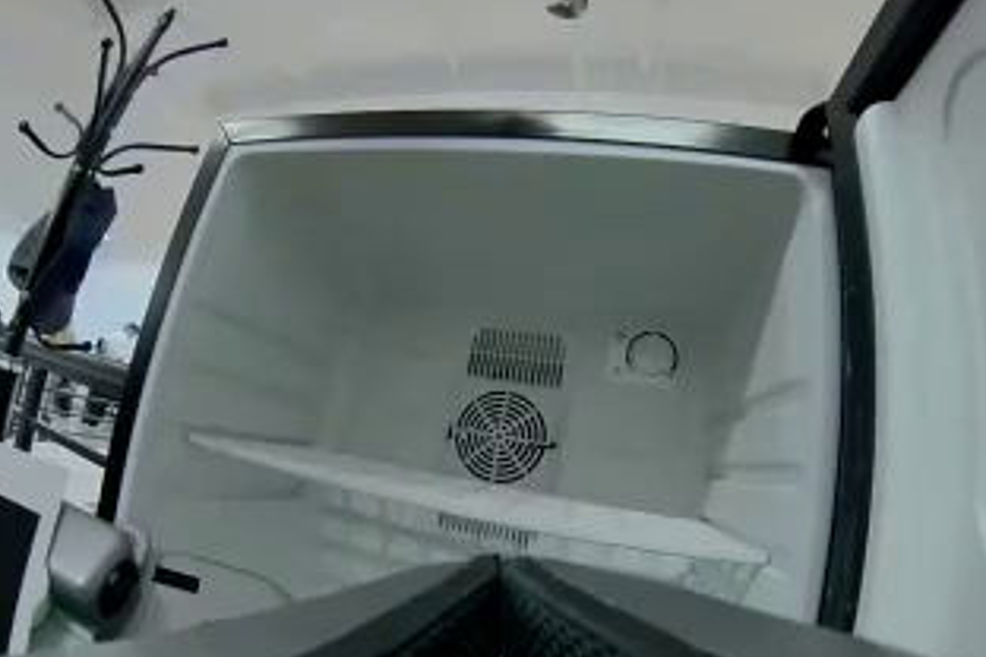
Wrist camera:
Find a coat stand. Give the pixel, then the depth in m. Format: JSON
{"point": [121, 90], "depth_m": 0.929}
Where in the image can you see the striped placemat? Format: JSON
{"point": null}
0.049m of clearance, enough for the round fan vent? Format: JSON
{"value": false}
